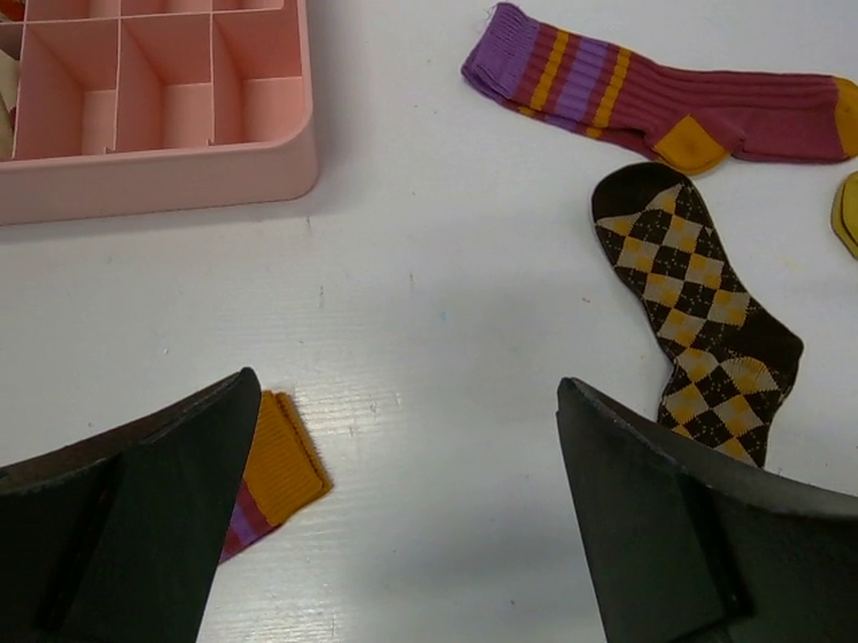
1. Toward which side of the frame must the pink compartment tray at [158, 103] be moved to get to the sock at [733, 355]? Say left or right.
Right
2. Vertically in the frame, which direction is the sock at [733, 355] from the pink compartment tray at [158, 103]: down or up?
Down
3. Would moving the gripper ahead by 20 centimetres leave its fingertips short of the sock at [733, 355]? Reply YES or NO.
NO
